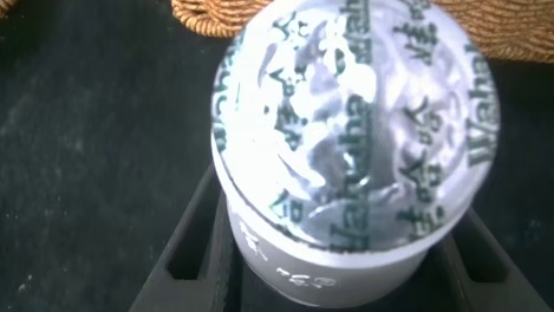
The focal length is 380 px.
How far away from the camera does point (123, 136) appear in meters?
0.201

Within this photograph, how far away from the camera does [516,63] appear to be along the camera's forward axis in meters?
0.180

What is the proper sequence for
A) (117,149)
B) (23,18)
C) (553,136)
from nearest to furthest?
(553,136), (117,149), (23,18)

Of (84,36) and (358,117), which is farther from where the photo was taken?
(84,36)

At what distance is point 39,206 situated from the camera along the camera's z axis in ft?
0.655

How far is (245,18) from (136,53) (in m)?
0.065

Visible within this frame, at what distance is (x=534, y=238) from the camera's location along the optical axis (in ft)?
0.532

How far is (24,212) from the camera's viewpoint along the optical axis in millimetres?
200

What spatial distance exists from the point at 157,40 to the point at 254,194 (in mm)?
166

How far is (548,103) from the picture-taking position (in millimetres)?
174

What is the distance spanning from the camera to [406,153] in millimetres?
69

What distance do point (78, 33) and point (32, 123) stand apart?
0.055 meters

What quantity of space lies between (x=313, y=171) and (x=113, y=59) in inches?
7.05

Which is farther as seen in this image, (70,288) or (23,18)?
(23,18)

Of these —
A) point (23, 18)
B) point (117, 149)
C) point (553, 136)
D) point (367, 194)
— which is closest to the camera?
point (367, 194)

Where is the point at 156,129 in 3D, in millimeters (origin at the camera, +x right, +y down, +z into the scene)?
(-61, -13, 199)

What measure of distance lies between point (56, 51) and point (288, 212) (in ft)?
0.672

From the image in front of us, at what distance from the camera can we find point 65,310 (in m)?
0.186

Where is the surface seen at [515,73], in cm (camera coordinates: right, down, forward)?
(11.4, -3.9, 17.9)

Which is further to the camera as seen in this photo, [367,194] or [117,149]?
[117,149]

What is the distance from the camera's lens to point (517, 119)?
0.174 m

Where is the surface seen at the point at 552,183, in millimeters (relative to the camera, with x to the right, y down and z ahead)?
(124, 12, 166)
